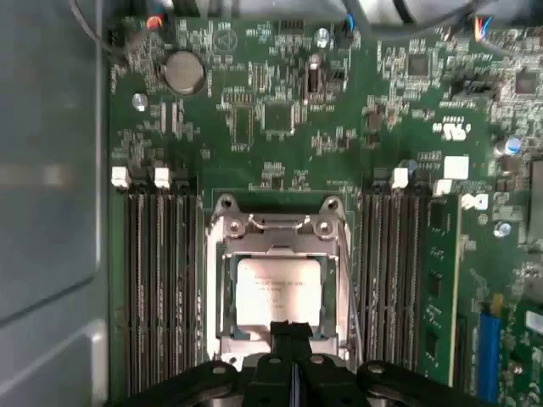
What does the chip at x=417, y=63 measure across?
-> 1.3 centimeters
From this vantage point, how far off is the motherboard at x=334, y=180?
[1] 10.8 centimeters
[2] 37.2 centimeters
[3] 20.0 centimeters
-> 3
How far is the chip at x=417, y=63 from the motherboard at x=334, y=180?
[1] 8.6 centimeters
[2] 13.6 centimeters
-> 1
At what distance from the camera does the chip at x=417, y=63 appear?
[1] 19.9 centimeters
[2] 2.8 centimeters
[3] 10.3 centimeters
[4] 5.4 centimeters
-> 1
